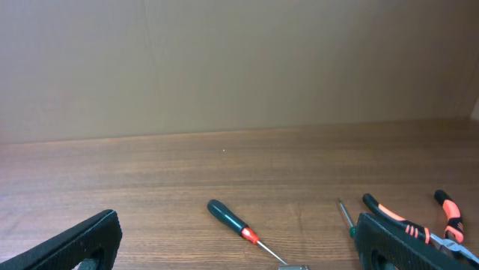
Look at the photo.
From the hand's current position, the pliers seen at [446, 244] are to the right.
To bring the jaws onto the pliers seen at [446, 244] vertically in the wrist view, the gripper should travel one hundred fifty-eight millimetres down.
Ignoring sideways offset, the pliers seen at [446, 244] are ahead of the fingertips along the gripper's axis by one hundred twenty-eight millimetres.
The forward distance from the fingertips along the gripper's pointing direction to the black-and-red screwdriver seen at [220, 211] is one hundred ninety-seven millimetres.
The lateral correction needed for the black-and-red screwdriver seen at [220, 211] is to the left.
